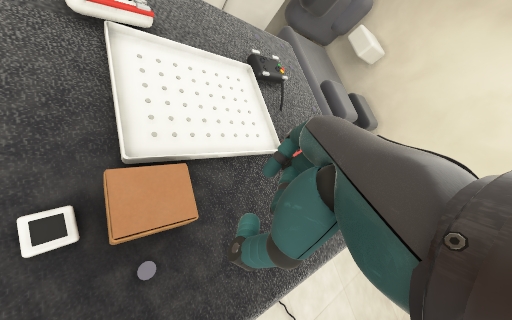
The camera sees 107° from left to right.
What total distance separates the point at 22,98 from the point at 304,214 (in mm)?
491

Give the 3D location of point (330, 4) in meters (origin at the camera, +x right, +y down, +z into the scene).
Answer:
(0.776, -1.620, 2.001)

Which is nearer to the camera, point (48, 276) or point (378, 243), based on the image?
point (378, 243)

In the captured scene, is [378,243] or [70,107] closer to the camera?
[378,243]

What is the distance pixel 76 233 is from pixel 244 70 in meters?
0.658

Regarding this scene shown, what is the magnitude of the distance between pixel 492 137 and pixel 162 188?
2552mm

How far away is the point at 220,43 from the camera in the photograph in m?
0.703

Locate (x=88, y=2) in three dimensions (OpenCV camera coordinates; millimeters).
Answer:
(-348, -327, 399)

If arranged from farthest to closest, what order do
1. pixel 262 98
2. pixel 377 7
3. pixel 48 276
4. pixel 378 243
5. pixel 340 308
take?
pixel 377 7, pixel 340 308, pixel 262 98, pixel 48 276, pixel 378 243

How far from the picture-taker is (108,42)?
1.381ft

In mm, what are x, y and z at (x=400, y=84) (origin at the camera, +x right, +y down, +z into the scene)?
(1575, -823, 2094)

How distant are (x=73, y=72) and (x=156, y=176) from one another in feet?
0.921

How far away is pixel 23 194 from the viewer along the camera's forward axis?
27.9 centimetres

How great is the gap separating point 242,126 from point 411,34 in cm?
248.0

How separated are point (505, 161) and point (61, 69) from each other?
2.744 metres

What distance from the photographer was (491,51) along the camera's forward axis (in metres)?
1.612

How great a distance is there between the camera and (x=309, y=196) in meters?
0.081

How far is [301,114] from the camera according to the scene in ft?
2.771

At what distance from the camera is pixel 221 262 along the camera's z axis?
0.403 metres

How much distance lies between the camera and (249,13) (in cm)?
204.5

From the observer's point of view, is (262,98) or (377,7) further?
(377,7)

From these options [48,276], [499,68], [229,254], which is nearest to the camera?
[229,254]

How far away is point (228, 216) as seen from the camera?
1.486 feet
